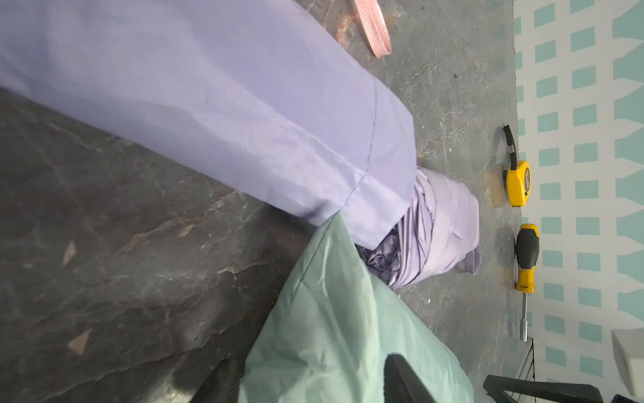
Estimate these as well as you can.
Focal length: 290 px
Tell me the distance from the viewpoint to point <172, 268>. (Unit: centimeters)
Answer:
The depth is 9.8 cm.
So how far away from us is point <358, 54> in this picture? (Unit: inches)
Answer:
It's roughly 7.3 in from the lens.
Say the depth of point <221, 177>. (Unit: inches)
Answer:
I'd say 3.9 in.
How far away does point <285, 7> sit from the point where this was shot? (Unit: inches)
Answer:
The depth is 4.1 in.
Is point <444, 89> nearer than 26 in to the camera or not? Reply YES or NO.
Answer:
YES
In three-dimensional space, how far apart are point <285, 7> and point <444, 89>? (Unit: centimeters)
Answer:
23.4 cm
